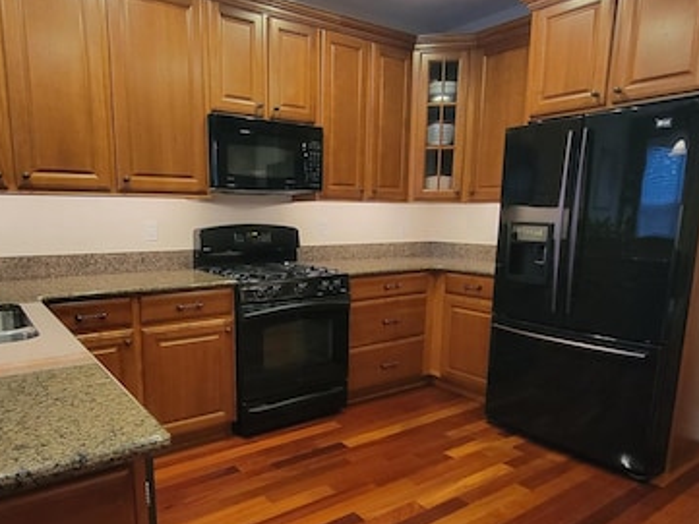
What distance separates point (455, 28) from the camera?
3933 millimetres

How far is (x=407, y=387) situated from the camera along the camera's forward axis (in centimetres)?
353

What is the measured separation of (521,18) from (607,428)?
241cm

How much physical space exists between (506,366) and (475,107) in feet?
5.83

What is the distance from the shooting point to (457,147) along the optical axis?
3.64 meters

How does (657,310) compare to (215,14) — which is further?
(215,14)

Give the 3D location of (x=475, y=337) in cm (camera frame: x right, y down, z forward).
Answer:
(79, 50, 329)

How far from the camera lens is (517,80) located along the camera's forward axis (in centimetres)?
334

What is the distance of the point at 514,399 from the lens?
2.83m

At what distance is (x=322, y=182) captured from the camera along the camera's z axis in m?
3.24

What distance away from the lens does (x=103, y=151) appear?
7.96 feet

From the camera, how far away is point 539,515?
2.12 meters

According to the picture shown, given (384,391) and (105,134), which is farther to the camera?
(384,391)

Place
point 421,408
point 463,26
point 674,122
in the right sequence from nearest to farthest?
point 674,122, point 421,408, point 463,26

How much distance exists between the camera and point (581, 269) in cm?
250

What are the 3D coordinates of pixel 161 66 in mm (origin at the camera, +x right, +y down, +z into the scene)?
(-973, -991, 2563)

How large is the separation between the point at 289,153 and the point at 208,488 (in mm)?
1890

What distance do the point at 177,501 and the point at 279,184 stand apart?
70.1 inches

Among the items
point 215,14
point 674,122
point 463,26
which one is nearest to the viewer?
point 674,122

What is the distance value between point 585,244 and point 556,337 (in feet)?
1.60

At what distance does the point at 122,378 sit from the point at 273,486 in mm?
866

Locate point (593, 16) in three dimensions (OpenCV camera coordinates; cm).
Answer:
(115, -117, 258)

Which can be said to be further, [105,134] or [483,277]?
[483,277]
